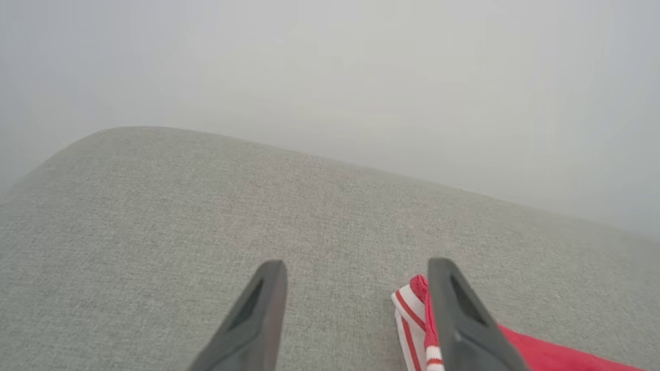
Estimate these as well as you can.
Q1. farther from camera: point (588, 334) than point (645, 31)? Write 1 for yes and 0 for no.
A1. 0

Q2. farther from camera: point (498, 38) than point (598, 322)? Write 1 for yes and 0 for no.
A2. 1

Q3. farther from camera: point (604, 273) than point (659, 54)? Write 1 for yes and 0 for no.
A3. 0

Q4. Please compute the straight-line distance between point (588, 334) and point (604, 273). Report lengths in inches. Tell me briefly.
A4. Roughly 3.3 inches in a straight line.

Q5. What depth does the camera see point (200, 148) at? Report lengths in inches. Tell me briefly.
A5. 15.5 inches, roughly.

Q6. what is distance between point (659, 54) and point (200, 148)
Report lengths in inches. Tell me briefly.
A6. Looks like 22.6 inches.

